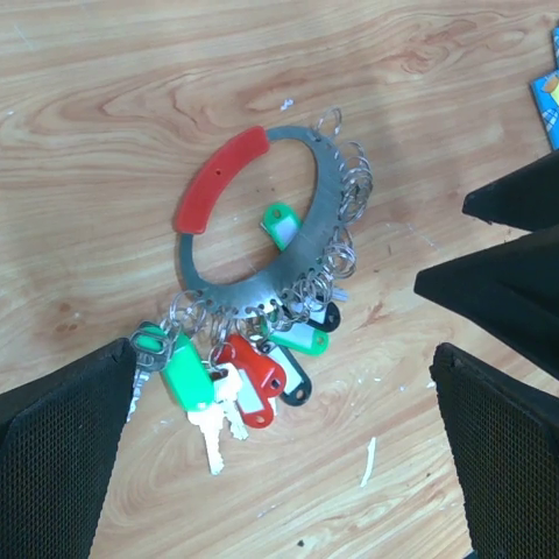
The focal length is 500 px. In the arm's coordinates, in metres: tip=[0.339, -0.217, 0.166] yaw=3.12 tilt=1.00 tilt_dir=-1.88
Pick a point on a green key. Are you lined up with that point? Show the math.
Green key: at (183, 373)
Where the gripper would land if it went straight down: (178, 329)
Error right in the picture: about 0.003 m
Error up in the picture: about -0.024 m
Picture right, in the arm's axes = (cos(yaw), sin(yaw)) = (cos(3.12), sin(3.12)) = (-1.000, 0.022)
Picture up, in the arm's axes = (-sin(yaw), cos(yaw)) = (-0.022, -1.000)
Move = error right * picture right + error up * picture up = 0.003 * (-1.000, 0.022) + (-0.024) * (-0.022, -1.000) = (-0.002, 0.024) m
Goal = tip + move = (0.339, -0.217) + (-0.002, 0.024) = (0.337, -0.193) m
Distance to move = sqrt((-0.002)^2 + 0.024^2) = 0.024 m
Lined up (within 0.02 m)? 0.024 >= 0.02, so no
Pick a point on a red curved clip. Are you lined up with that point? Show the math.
Red curved clip: at (245, 148)
Where the gripper would land if it went straight down: (178, 329)
Error right in the picture: about 0.036 m
Error up in the picture: about 0.110 m
Picture right, in the arm's axes = (cos(yaw), sin(yaw)) = (cos(3.12), sin(3.12)) = (-1.000, 0.022)
Picture up, in the arm's axes = (-sin(yaw), cos(yaw)) = (-0.022, -1.000)
Move = error right * picture right + error up * picture up = 0.036 * (-1.000, 0.022) + 0.110 * (-0.022, -1.000) = (-0.038, -0.109) m
Goal = tip + move = (0.339, -0.217) + (-0.038, -0.109) = (0.301, -0.326) m
Distance to move = sqrt((-0.038)^2 + (-0.109)^2) = 0.115 m
Lined up (within 0.02 m)? 0.115 >= 0.02, so no
